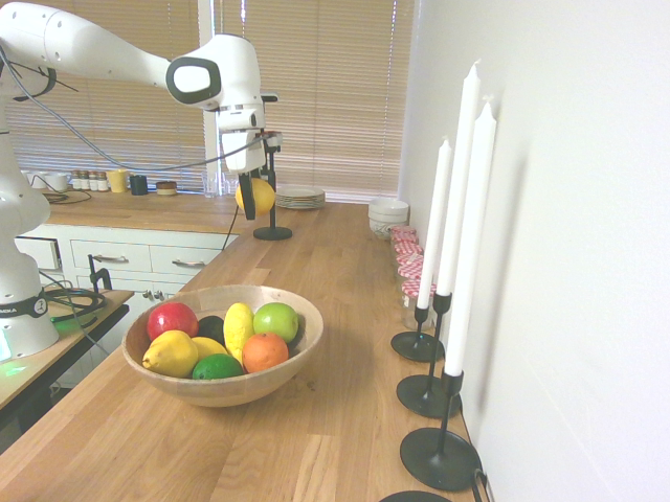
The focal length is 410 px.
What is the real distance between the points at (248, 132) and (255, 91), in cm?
9.8
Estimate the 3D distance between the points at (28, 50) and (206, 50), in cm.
33.3
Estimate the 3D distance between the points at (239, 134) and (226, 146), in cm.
3.3
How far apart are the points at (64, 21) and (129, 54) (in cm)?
11.7
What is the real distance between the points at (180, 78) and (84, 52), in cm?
18.8
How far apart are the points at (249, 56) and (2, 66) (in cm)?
45.3
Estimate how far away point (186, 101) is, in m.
0.783
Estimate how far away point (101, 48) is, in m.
0.780
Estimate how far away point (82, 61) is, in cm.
77.1
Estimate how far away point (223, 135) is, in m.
0.750
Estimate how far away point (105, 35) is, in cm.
78.5
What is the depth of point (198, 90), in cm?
76.3
